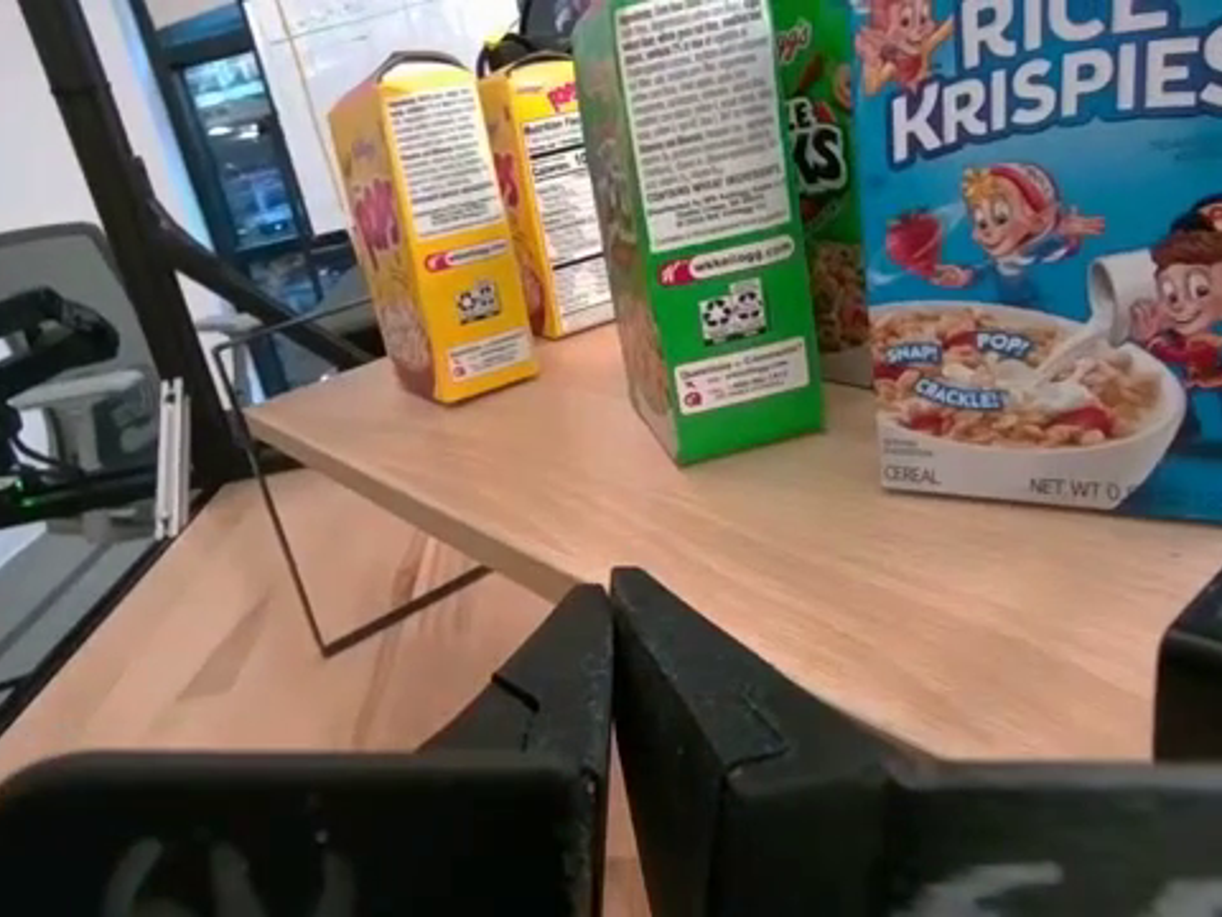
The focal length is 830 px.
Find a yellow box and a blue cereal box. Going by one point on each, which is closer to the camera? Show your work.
Yellow box: at (528, 92), depth: about 36.6 cm
Blue cereal box: at (1093, 131), depth: about 14.7 cm
Depths: 14.7 < 36.6
Closer to the camera: blue cereal box
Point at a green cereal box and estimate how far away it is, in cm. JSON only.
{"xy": [838, 329], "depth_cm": 26.3}
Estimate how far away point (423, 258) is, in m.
0.314
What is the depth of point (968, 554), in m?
0.172
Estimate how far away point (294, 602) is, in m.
0.532
